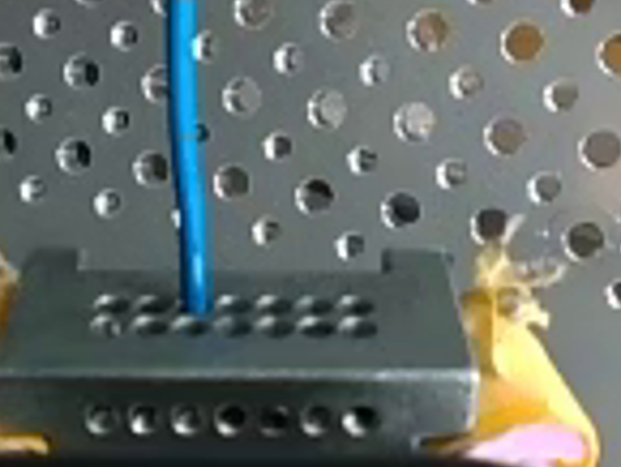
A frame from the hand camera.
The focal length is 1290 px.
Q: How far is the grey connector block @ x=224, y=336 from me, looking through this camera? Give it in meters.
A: roughly 0.114 m
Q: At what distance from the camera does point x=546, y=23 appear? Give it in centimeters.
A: roughly 29.4 cm
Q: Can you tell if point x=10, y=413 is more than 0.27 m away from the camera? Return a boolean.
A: false
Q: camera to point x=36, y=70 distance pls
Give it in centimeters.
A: roughly 32.1 cm
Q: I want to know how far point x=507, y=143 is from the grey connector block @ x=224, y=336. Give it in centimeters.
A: roughly 20.0 cm
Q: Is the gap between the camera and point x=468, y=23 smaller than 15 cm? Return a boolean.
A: false
